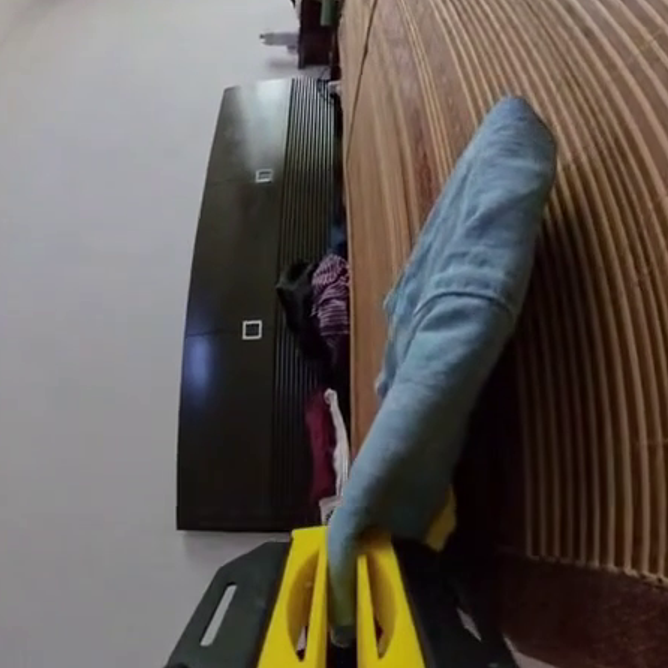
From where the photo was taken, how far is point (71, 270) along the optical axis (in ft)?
5.21

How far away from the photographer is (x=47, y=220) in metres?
1.67

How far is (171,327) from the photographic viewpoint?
59.03 inches

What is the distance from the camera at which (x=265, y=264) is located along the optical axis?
1.55 metres

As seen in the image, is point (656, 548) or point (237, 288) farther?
point (237, 288)

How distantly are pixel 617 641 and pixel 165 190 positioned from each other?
1.92 m

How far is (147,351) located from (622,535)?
5.077 feet

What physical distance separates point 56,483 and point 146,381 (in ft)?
1.67

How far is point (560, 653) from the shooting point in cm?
14.7

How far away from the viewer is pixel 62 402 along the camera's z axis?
55.30 inches

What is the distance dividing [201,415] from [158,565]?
538 mm

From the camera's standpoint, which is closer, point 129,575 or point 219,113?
point 129,575

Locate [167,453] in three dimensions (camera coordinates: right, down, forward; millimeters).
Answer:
(-573, 375, 1349)

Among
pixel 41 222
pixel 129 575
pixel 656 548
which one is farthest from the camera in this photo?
pixel 41 222

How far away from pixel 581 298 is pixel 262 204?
1.57m

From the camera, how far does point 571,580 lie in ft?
0.52

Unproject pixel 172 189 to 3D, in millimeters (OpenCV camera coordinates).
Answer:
(-643, -624, 1707)

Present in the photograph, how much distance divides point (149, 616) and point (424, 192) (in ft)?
4.86

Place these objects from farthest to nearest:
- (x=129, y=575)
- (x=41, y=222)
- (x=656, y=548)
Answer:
(x=41, y=222) → (x=129, y=575) → (x=656, y=548)

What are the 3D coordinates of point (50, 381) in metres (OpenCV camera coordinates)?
(-1.074, 0.104, 1.430)

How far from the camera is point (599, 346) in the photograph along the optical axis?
0.17m

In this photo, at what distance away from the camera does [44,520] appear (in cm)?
125.1

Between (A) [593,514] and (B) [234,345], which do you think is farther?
(B) [234,345]
